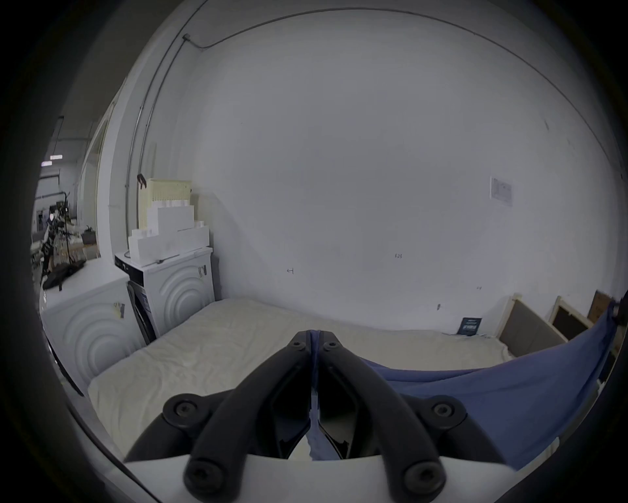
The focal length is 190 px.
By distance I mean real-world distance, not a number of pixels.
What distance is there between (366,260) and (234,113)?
1.507m

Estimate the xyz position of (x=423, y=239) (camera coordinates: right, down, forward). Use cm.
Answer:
(62.2, -7.0, 94.2)

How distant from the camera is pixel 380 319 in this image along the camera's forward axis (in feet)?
3.584

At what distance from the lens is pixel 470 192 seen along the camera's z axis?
800 mm

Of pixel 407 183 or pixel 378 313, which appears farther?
pixel 378 313

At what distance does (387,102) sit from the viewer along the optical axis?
2.714 feet

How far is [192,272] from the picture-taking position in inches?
40.89

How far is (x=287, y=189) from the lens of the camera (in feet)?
3.675

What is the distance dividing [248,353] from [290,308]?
53.6cm

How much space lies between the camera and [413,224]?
945mm

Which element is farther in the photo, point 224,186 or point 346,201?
point 224,186

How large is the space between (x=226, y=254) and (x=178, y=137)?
1.408 metres

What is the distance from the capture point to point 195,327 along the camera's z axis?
2.787ft

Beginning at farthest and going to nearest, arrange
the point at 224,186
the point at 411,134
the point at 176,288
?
the point at 224,186 > the point at 176,288 > the point at 411,134

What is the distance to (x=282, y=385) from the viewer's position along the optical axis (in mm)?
61

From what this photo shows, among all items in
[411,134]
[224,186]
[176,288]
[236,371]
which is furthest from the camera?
[224,186]

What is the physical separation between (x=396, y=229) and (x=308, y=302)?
2.392ft

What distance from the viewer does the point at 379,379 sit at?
0.061 metres

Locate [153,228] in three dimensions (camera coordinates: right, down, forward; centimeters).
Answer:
(-94.1, -13.6, 81.2)

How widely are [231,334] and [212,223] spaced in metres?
0.918

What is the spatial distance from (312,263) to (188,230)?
84.7 centimetres

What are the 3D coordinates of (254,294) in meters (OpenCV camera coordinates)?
(-0.460, 0.329, 1.352)

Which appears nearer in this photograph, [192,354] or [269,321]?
[192,354]
